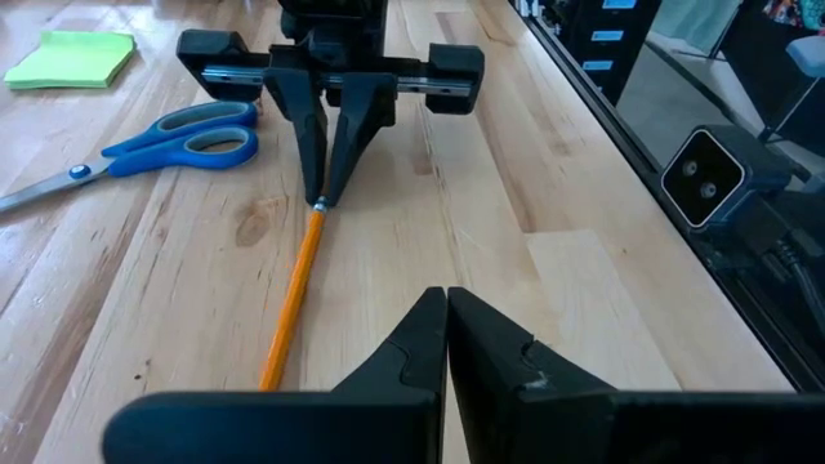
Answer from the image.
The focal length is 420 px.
**Question:** is the blue-handled scissors located at (201, 126) close enough for the fingertips if they can only reach 0.5 meters? Write 1 for yes and 0 for no.
**Answer:** 1

**Question:** From the pencil located at (288, 317), in which camera directions and by how much does the blue-handled scissors located at (201, 126) lie? Left/right, up/down, forward/back please. Measure in m.
**Answer:** Left 0.09 meters, up 0.11 meters, forward 0.09 meters.

